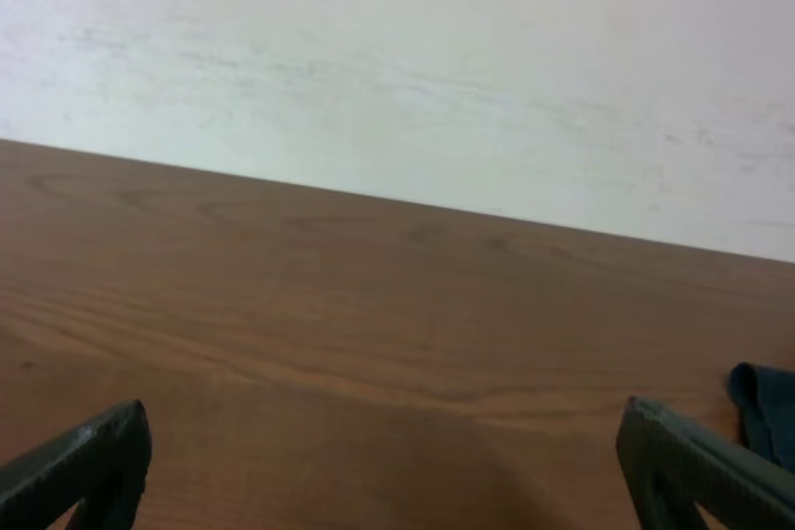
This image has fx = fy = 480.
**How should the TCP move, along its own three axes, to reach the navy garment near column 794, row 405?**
0.292 m to the right; 0.160 m down; 0.194 m forward

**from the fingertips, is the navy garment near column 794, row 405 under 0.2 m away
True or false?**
false

